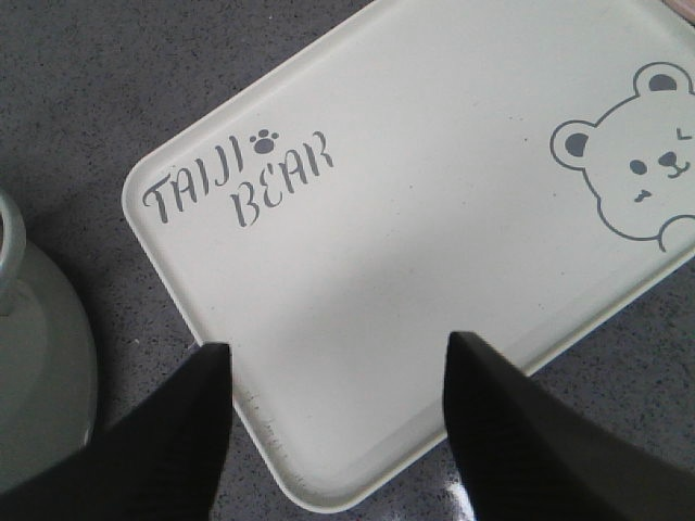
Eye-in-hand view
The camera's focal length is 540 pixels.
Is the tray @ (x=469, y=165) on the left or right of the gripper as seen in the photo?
right
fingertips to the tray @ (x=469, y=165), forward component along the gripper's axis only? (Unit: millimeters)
245mm
